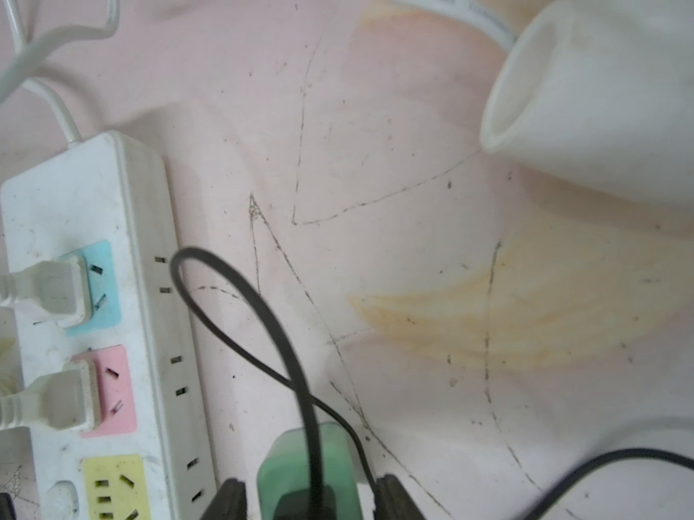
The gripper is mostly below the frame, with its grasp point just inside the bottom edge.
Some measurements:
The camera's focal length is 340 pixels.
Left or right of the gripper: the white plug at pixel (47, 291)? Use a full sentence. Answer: To bring the tool in line with the white plug at pixel (47, 291), nudge it left.
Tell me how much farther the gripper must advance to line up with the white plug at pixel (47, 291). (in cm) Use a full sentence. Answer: The gripper's remaining advance to be level with the white plug at pixel (47, 291) is 6.3 centimeters.
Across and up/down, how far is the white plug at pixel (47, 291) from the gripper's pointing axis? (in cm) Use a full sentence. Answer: Aligning the claw with the white plug at pixel (47, 291) in the gripper frame takes 10.6 centimeters to the left and 2.9 centimeters up.
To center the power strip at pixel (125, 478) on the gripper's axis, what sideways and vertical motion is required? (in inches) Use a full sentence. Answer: To line the gripper up with the power strip at pixel (125, 478) in its own frame, it should move 3.0 inches to the left and 1.5 inches down.
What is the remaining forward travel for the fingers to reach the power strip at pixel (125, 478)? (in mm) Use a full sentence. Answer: The forward distance from the fingertips along the gripper's pointing direction to the power strip at pixel (125, 478) is 34 millimeters.
